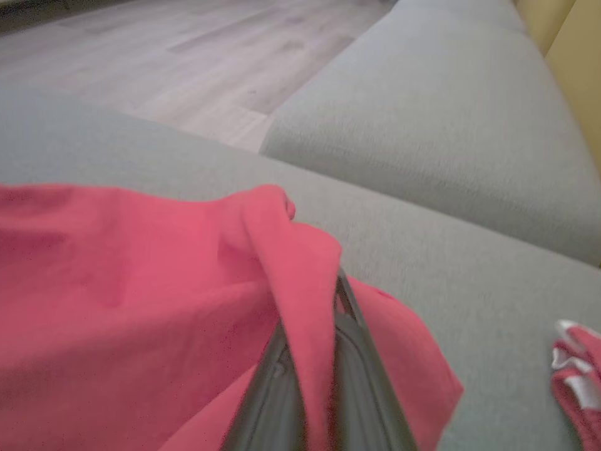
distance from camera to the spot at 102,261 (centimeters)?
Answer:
The depth is 19.5 centimeters.
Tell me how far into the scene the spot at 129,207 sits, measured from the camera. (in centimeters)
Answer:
I'd estimate 22.8 centimeters.
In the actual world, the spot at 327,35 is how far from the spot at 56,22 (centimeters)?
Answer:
Around 152.9 centimeters.
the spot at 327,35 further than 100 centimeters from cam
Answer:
Yes.
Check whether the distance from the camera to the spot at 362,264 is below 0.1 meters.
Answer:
No.
